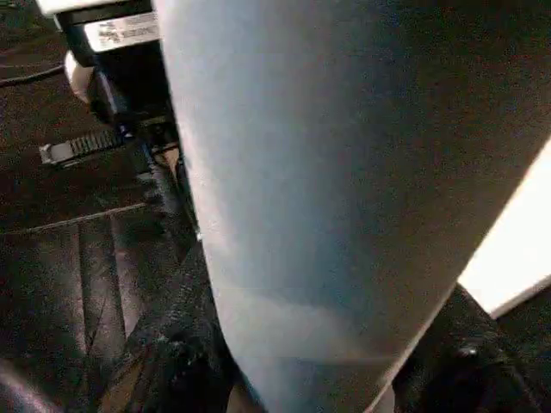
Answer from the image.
Q: So how far away from us is the point at column 36, row 351 in this picture?
(a) 171 millimeters
(b) 360 millimeters
A: a
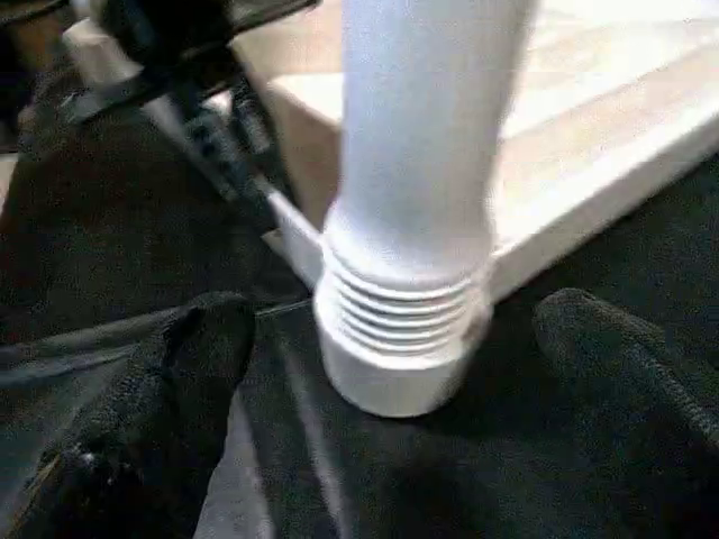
Q: So how far away from us is the point at column 318, row 371 in this picture?
(a) 345 millimeters
(b) 1210 millimeters
(c) 184 millimeters
(d) 646 millimeters
A: c
